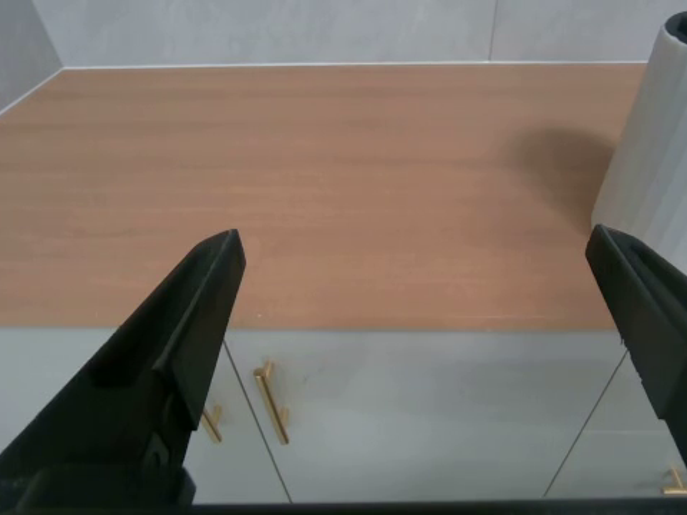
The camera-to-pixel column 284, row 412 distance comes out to 0.558 m.
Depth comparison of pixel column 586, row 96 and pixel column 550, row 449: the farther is pixel column 586, row 96.
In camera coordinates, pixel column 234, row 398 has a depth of 0.538 m.
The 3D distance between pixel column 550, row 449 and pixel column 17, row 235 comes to 0.705 m.
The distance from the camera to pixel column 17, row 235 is 0.539 m.
